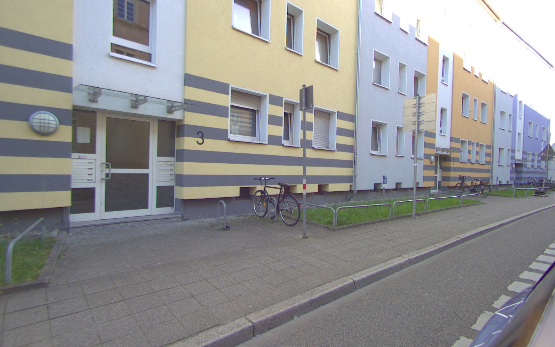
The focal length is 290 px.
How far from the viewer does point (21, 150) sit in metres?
4.67

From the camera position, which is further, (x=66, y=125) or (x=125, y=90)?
(x=125, y=90)

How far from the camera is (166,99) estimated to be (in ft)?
20.5

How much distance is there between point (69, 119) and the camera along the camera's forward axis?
16.7 feet

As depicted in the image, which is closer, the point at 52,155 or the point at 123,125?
the point at 52,155

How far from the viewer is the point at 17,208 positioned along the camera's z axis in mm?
4675

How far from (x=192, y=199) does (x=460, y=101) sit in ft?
56.0

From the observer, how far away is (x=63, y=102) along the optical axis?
5045 millimetres

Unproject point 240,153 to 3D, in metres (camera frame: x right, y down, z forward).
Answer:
(-0.87, -0.42, 7.53)

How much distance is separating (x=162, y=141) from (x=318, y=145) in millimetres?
5397

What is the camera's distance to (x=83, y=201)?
5642 mm

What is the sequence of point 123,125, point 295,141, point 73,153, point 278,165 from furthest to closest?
point 295,141 → point 278,165 → point 123,125 → point 73,153

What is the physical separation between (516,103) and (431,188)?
15240 mm

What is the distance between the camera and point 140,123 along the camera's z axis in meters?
7.59

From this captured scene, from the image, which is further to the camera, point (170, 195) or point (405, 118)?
point (405, 118)

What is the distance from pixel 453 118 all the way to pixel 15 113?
61.9 ft

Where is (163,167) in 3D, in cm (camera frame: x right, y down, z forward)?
(-257, -5, 665)

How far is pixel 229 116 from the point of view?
7.29 m

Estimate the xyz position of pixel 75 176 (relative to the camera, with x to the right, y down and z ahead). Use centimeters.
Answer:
(-383, 12, 555)

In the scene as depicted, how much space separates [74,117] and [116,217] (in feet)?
6.74

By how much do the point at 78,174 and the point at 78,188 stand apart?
273mm

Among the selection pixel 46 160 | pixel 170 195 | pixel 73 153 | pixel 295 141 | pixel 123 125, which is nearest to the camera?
pixel 46 160

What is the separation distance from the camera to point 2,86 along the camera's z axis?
14.8 ft
